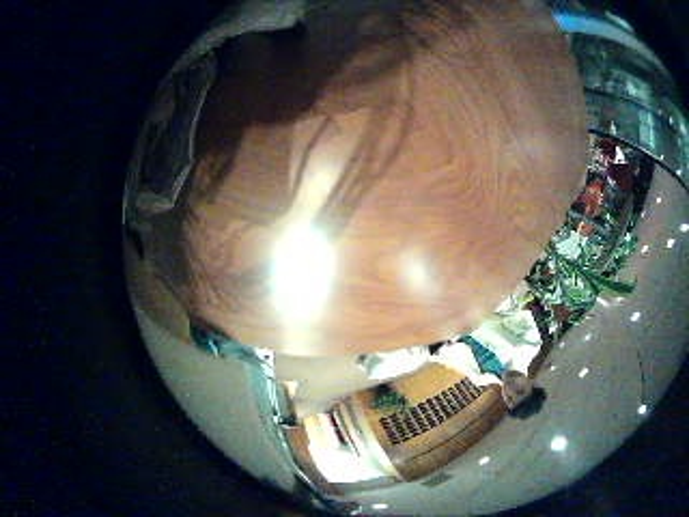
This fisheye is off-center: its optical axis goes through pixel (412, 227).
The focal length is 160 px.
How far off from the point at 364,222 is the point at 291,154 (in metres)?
0.056

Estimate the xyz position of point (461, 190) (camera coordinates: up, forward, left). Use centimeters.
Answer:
(2.9, 12.1, -3.8)

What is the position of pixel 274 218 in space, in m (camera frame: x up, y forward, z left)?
(0.005, 0.071, 0.075)

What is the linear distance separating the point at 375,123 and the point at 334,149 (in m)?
0.025

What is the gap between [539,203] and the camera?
0.206m

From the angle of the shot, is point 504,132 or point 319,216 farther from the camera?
point 504,132

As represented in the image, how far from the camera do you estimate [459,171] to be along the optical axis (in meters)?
0.111

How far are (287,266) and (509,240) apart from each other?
24.5cm

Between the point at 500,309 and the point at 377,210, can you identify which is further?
the point at 500,309

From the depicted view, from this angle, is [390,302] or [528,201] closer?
[390,302]

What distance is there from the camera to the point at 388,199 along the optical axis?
0.098 metres

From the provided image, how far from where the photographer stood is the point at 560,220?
32.2 cm

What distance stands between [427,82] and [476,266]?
0.192 m

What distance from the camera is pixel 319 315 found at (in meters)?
0.117

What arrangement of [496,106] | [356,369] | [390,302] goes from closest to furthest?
[496,106]
[390,302]
[356,369]

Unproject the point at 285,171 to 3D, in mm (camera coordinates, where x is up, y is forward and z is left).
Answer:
(28, 64, 63)

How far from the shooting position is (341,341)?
148 mm

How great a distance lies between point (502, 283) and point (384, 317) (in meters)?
0.246

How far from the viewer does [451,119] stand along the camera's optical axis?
0.292 feet

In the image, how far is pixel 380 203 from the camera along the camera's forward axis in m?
0.097

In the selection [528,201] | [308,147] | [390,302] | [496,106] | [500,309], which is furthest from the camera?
[500,309]

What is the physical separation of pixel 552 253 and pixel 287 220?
83.3 centimetres

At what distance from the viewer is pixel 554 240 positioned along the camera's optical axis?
0.616 metres
